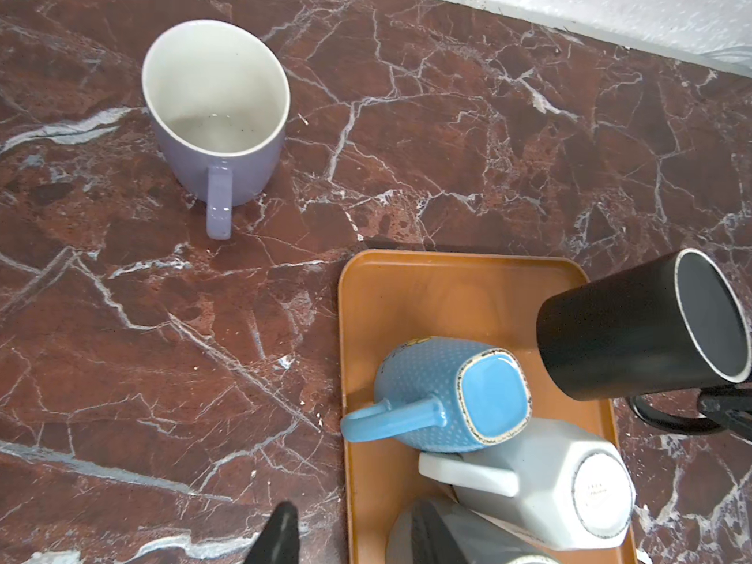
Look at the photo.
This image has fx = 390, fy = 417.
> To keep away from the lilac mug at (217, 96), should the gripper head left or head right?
Right
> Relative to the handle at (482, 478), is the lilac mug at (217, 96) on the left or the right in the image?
Left
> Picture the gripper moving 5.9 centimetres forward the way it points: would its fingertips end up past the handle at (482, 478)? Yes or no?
No
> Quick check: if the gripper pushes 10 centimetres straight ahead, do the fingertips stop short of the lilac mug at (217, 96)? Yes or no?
Yes
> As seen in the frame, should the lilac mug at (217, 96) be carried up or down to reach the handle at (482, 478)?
Down
